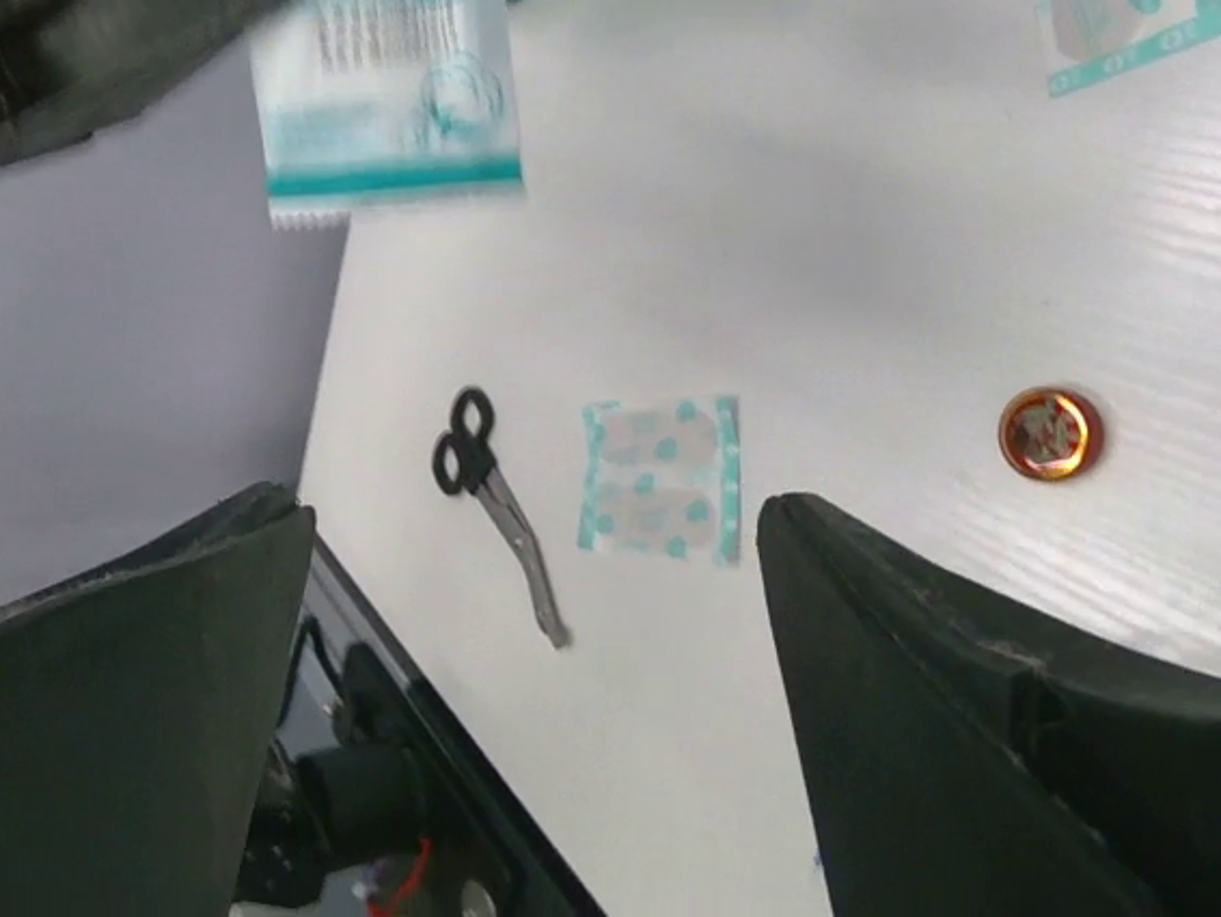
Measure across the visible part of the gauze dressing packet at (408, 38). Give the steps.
Actual size ≈ 5.4 cm
Opposite edges: (251, 53), (506, 30)
Size in the image = √((506 − 251)² + (53 − 30)²) = 256 px
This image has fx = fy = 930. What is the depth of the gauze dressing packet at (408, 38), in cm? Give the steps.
Depth = focal length × actual size ÷ size in the image = 930 × 5.4 ÷ 256 = 19.6 cm
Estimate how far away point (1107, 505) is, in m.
0.245
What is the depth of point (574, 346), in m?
0.429
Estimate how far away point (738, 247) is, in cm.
35.2
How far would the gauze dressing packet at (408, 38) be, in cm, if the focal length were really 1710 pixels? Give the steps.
Depth = focal length × actual size ÷ size in the image = 1710 × 5.4 ÷ 256 = 36.1 cm
